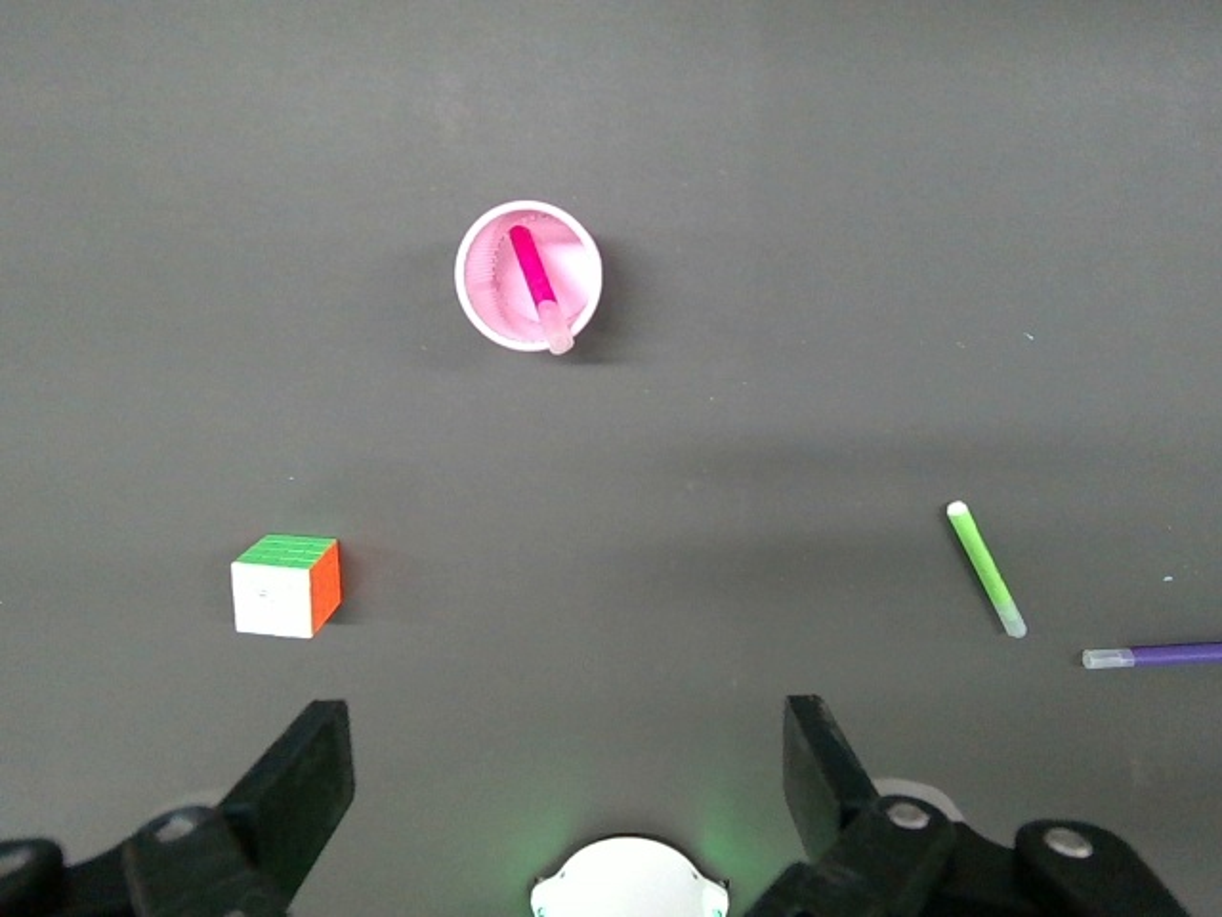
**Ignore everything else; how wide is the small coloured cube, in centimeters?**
approx. 7.9 cm

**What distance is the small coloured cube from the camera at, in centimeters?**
approx. 56.7 cm

